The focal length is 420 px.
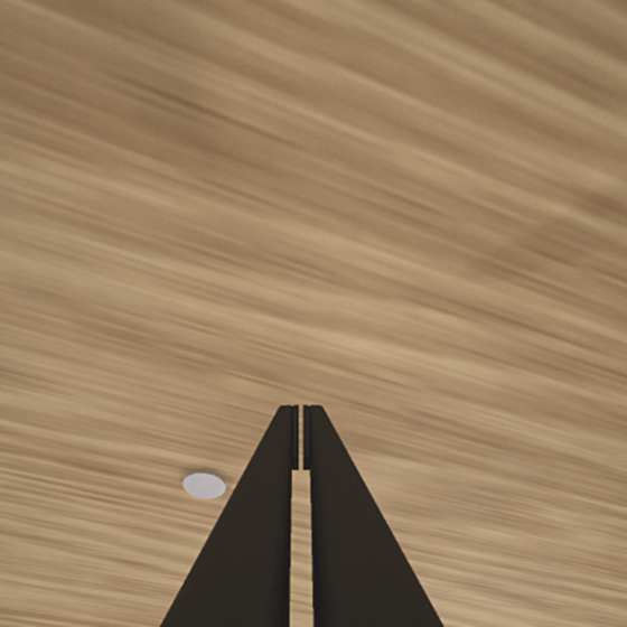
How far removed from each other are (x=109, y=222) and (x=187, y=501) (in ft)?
0.478

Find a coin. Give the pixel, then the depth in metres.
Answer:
(204, 484), 0.198 metres

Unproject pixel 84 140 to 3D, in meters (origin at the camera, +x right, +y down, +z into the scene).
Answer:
(-0.064, -0.048, 0.116)

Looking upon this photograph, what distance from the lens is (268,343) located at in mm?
155

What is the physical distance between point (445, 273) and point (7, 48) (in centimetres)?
13.6

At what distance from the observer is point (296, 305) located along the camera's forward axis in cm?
14.6

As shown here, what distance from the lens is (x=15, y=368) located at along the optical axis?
162 millimetres

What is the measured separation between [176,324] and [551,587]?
0.907ft

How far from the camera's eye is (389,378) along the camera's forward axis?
164 mm

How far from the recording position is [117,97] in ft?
0.363

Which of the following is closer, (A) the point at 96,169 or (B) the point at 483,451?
(A) the point at 96,169

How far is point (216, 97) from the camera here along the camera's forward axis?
0.363 feet

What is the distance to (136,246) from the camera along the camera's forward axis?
13.4cm

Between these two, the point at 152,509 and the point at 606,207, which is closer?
the point at 606,207

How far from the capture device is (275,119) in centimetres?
11.3

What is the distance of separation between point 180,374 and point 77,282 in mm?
49

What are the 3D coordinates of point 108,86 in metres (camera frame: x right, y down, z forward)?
(-0.054, -0.059, 0.109)

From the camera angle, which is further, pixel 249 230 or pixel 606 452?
pixel 606 452
